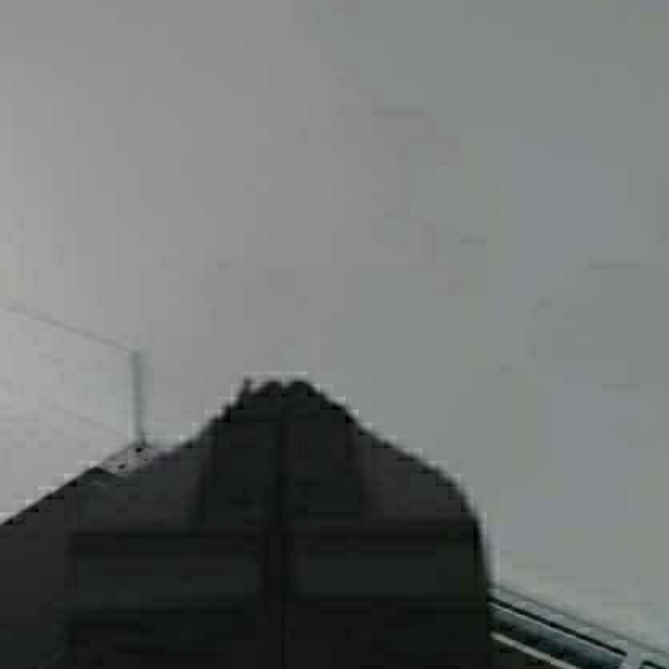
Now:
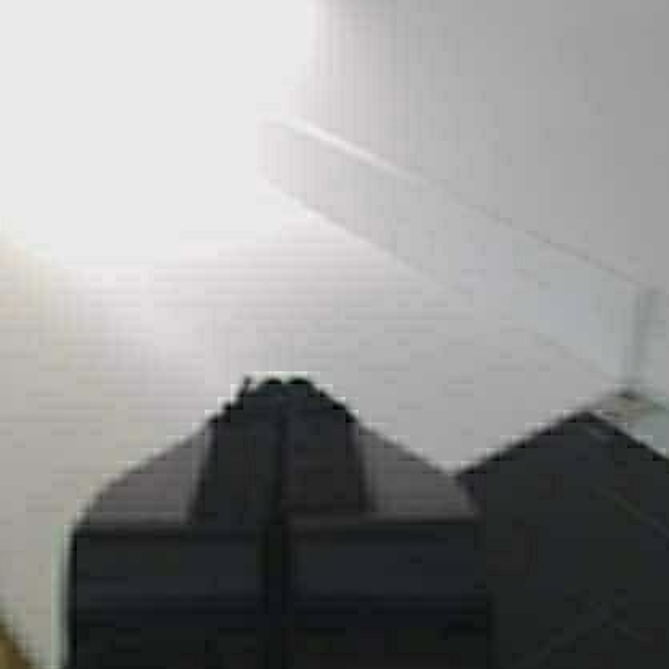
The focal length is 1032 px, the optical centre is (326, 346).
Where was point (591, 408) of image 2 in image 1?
[105, 463]
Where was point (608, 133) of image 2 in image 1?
[75, 220]
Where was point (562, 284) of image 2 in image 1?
[71, 359]
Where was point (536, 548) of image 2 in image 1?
[29, 596]
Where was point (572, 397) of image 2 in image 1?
[85, 459]
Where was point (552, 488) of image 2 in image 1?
[53, 542]
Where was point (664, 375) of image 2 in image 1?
[165, 425]
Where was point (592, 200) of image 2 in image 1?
[77, 280]
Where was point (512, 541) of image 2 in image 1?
[7, 595]
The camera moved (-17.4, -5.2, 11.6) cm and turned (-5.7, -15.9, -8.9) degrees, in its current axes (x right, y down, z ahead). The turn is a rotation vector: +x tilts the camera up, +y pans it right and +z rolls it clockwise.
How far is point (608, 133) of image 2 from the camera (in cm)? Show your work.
Same point in image 1: (75, 220)
Lens distortion: small
Corrected for the turn = (75, 220) rotated by (5.7, 15.9, 8.9) degrees = (394, 103)
Disparity in x = 394 − 608 = -214 px
Pixels from centre = 394 − 326 = 68 px
Depth = (focal length × move right − pixels from centre × move ahead) ÷ disparity = (1032 × (-17.4) − 68 × 11.6) ÷ (-214) = (-17956.8 − 788.8) ÷ (-214) = -18745.6 ÷ (-214) = 87.6 cm
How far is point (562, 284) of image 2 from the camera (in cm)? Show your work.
Same point in image 1: (71, 359)
Lens distortion: small
Corrected for the turn = (71, 359) rotated by (5.7, 15.9, 8.9) degrees = (370, 240)
Disparity in x = 370 − 562 = -192 px
Pixels from centre = 370 − 326 = 44 px
Depth = (focal length × move right − pixels from centre × move ahead) ÷ disparity = (1032 × (-17.4) − 44 × 11.6) ÷ (-192) = (-17956.8 − 510.4) ÷ (-192) = -18467.2 ÷ (-192) = 96.2 cm
